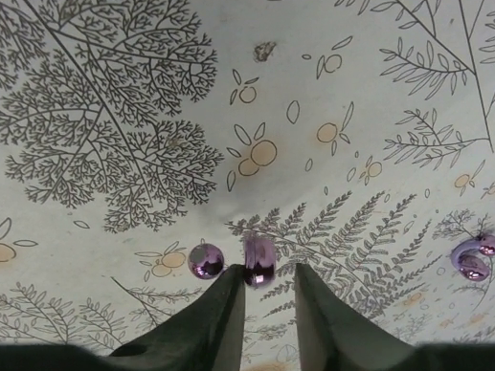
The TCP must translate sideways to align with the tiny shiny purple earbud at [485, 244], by 13 centimeters to the right.
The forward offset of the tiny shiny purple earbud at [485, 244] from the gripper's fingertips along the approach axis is 6 centimeters.
